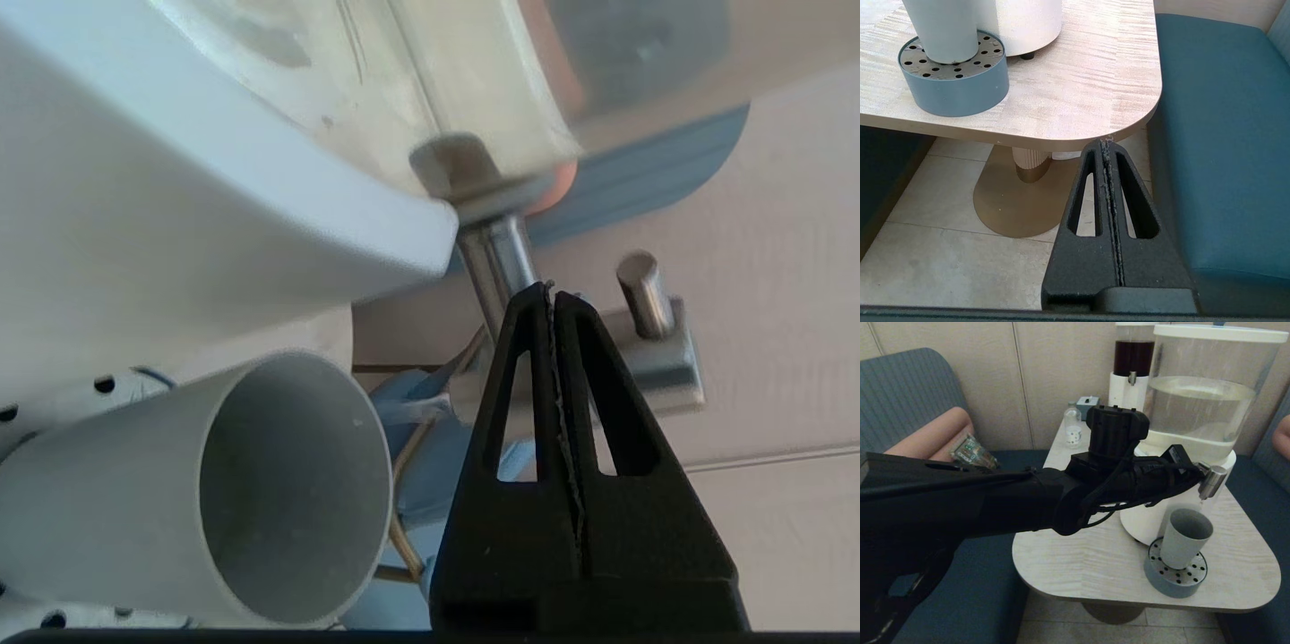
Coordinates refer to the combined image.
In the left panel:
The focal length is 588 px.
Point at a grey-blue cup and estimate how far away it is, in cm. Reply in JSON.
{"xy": [189, 502], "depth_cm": 13.6}
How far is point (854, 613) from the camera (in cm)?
111.0
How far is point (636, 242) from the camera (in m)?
0.997
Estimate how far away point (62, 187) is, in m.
0.068
